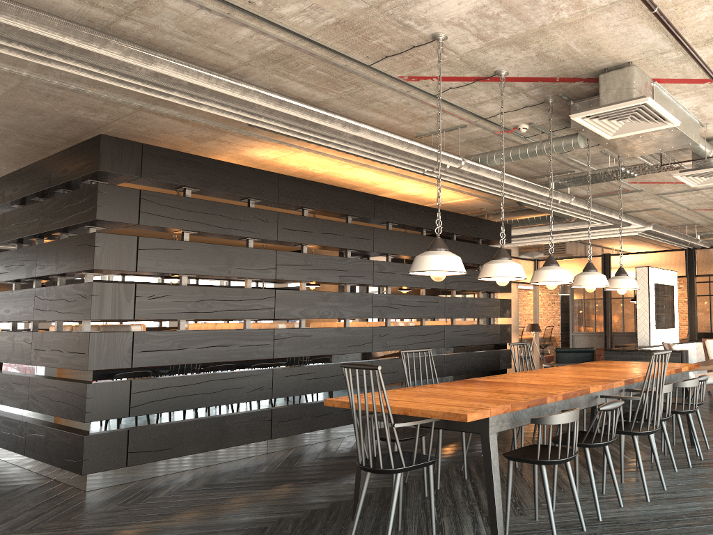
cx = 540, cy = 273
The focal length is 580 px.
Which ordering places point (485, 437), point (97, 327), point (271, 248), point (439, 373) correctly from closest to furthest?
point (485, 437) < point (97, 327) < point (439, 373) < point (271, 248)

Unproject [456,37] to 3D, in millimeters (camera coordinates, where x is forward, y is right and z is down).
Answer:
(3767, -550, -1535)

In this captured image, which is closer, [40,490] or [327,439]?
[40,490]

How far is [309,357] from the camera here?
6032 millimetres

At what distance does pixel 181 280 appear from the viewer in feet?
16.7

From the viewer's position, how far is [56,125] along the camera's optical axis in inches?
212

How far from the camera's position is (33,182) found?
208 inches

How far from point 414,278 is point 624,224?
342cm

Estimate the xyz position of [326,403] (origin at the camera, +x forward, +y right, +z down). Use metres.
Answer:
(3.55, -1.31, 0.80)

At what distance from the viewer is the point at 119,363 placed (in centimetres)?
456

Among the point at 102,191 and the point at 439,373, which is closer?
the point at 102,191

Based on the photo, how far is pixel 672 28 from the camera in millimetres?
3003

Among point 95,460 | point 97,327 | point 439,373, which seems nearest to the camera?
point 95,460

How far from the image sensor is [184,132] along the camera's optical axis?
18.3ft

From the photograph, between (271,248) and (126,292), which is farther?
(271,248)

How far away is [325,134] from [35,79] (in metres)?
2.19

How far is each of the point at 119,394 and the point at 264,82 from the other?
2690 mm

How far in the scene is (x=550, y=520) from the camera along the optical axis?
3240mm

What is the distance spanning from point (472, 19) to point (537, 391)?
2390 millimetres

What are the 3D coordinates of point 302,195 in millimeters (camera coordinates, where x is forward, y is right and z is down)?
(5995, -2462, -806)

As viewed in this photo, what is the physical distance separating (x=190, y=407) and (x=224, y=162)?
220 centimetres

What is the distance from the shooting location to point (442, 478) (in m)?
4.64

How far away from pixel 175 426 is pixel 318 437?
148cm
